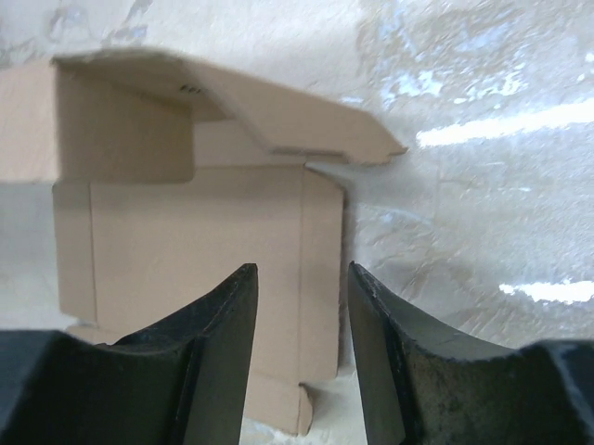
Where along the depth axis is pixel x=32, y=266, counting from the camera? 34 centimetres
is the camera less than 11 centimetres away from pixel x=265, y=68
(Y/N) N
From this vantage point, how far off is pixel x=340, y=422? 21 centimetres
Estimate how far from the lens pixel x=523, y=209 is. 16 centimetres
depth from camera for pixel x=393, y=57 18 centimetres
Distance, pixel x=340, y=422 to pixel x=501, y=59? 21 centimetres
